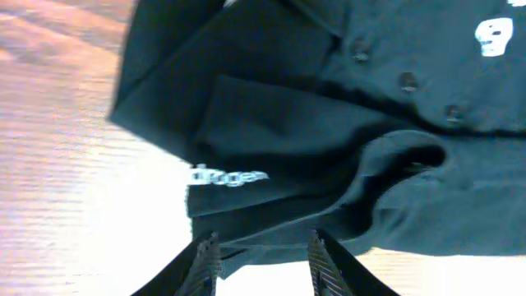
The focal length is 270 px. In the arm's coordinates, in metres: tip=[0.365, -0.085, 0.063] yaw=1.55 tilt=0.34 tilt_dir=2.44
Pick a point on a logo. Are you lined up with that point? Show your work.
Logo: pixel (205, 176)
Spot straight below the gripper: (248, 207)
Gap right in the image: about -0.019 m
Gap up in the image: about 0.016 m
Image right, in the arm's axes = (cos(yaw), sin(yaw)) = (cos(1.55), sin(1.55)) = (0.021, 1.000)
Image up, in the arm's axes = (-sin(yaw), cos(yaw)) = (-1.000, 0.021)
Move = gap right * image right + gap up * image up = -0.019 * (0.021, 1.000) + 0.016 * (-1.000, 0.021) = (-0.016, -0.019) m
Goal = tip + move = (0.365, -0.085) + (-0.016, -0.019) = (0.349, -0.104) m
Length of the move = sqrt((-0.016)^2 + (-0.019)^2) = 0.025 m
Lined up (within 0.02 m)? 0.025 >= 0.02, so no
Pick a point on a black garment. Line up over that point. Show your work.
Black garment: pixel (389, 118)
Spot straight below the gripper: (248, 207)
Gap right in the image: about 0.080 m
Gap up in the image: about 0.040 m
Image right, in the arm's axes = (cos(yaw), sin(yaw)) = (cos(1.55), sin(1.55)) = (0.021, 1.000)
Image up, in the arm's axes = (-sin(yaw), cos(yaw)) = (-1.000, 0.021)
Move = gap right * image right + gap up * image up = 0.080 * (0.021, 1.000) + 0.040 * (-1.000, 0.021) = (-0.038, 0.081) m
Goal = tip + move = (0.365, -0.085) + (-0.038, 0.081) = (0.327, -0.004) m
Length of the move = sqrt((-0.038)^2 + 0.081^2) = 0.089 m
Lined up before the move (within 0.02 m)? 0.089 >= 0.02, so no
